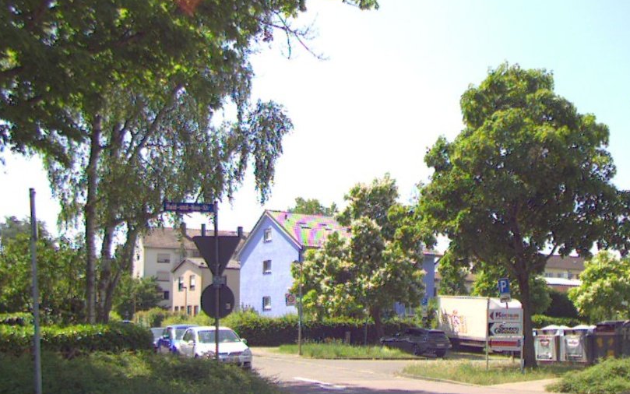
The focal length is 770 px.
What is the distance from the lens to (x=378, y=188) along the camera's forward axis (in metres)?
43.8

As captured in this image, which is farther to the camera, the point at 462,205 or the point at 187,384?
the point at 462,205

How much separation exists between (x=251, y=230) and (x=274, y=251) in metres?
5.36

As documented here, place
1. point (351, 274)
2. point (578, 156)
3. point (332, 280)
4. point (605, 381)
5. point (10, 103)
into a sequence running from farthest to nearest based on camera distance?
point (351, 274) → point (332, 280) → point (578, 156) → point (605, 381) → point (10, 103)

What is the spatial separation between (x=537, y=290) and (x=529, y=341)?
18590mm

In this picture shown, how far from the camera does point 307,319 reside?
47363 millimetres

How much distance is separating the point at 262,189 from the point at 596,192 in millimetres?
12554

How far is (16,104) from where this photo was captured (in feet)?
36.5

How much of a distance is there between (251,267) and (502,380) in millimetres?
45823

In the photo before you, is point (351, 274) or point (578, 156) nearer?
point (578, 156)

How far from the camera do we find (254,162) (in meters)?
19.7

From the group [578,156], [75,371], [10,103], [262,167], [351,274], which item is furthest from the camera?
[351,274]

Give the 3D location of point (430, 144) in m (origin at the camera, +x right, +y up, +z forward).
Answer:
(3.78, 1.61, 25.32)

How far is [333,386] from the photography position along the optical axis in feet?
56.7

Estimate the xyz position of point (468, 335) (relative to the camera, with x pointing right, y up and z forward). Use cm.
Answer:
(892, -770, 4375)

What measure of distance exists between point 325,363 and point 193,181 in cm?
915

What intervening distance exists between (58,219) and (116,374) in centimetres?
1262

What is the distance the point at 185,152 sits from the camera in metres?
18.9

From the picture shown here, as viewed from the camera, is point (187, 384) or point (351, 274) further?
point (351, 274)

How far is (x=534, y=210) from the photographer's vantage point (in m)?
28.3

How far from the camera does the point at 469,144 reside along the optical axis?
23142 mm

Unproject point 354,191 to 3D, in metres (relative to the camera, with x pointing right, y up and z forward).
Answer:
(2.27, 0.22, 43.41)

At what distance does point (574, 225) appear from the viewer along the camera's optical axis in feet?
89.2
